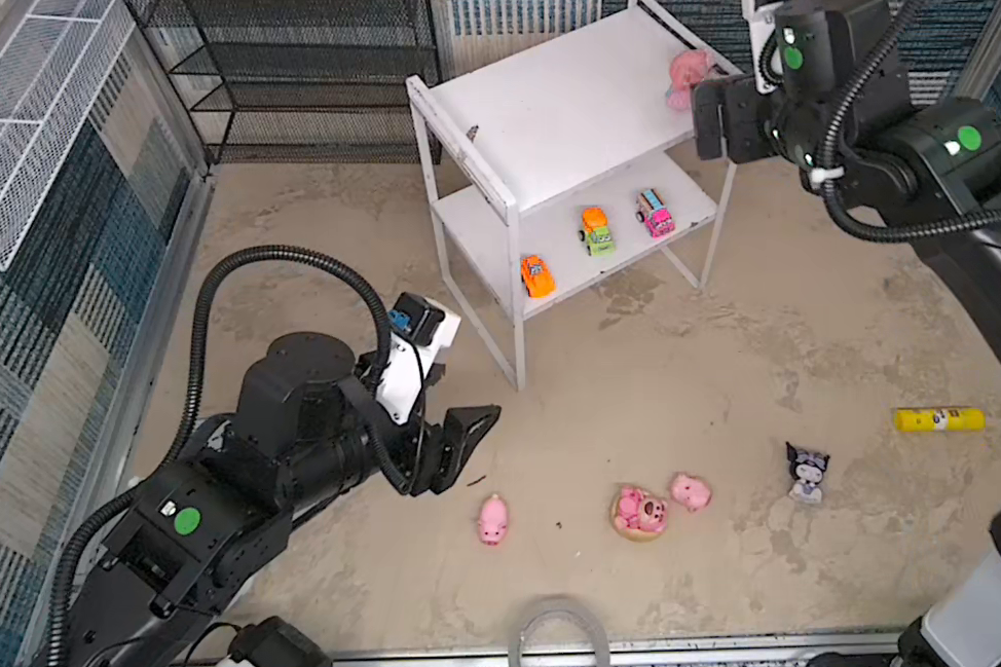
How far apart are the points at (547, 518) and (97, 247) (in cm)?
65.6
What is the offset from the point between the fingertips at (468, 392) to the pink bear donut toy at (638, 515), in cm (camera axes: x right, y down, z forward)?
16.9, 16.5, 14.9
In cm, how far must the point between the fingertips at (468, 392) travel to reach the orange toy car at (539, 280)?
19.0
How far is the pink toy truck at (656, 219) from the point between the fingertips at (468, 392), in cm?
32.6
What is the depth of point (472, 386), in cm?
98.7
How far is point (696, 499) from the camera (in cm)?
85.4
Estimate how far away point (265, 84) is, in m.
1.17
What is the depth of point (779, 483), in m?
0.89
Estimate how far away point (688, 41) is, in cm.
84.6
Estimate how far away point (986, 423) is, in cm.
93.0
